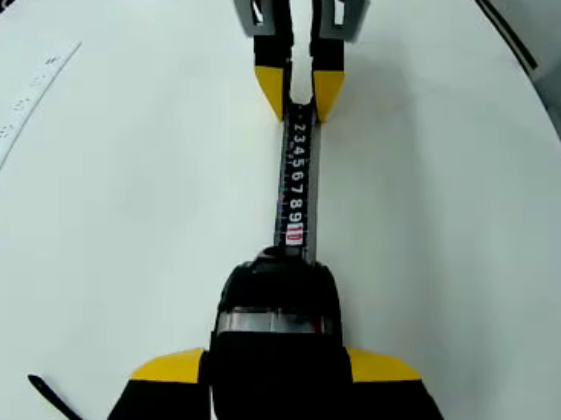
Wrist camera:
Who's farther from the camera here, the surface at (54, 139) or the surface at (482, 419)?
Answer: The surface at (54, 139) is more distant.
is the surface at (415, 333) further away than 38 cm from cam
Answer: no
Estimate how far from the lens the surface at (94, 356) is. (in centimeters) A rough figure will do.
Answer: 16 cm from the camera.
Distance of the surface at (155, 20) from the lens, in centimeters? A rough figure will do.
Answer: Roughly 34 cm.
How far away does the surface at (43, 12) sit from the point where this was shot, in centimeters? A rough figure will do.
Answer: 45 cm from the camera.
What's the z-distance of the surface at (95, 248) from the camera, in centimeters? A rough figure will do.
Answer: It's 20 cm away.
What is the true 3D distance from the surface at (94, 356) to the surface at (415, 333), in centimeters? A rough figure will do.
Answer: Estimated: 20 cm.
